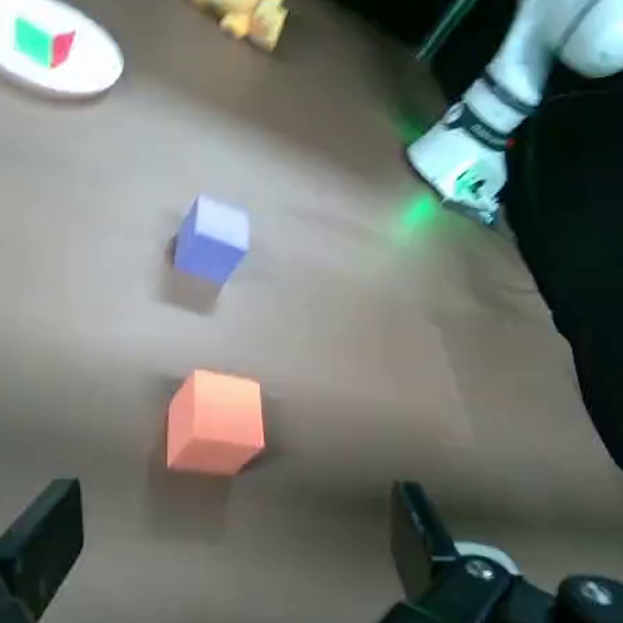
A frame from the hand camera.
Does the orange block @ [215, 412] measure under 3 centimeters across? Reply YES or NO. NO
With the purple block @ [212, 246] as the fixed target, is the orange block @ [215, 412] moved down or up in the image? Up
Holding the camera still, in which sideways direction must the orange block @ [215, 412] be moved to be centred in the image? Right
